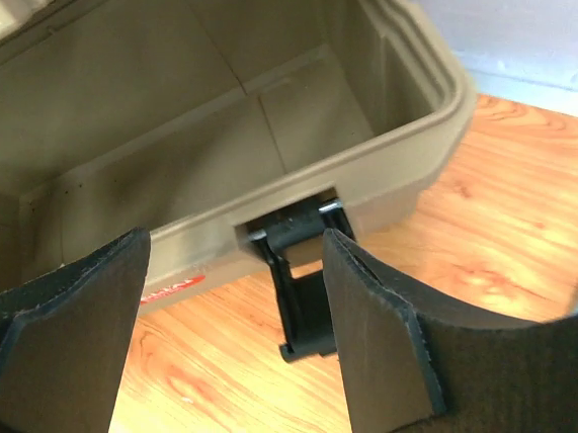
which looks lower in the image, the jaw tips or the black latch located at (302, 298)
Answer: The black latch located at (302, 298).
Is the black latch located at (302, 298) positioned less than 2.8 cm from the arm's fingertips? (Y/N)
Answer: N.
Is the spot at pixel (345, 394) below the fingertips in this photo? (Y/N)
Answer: Y.
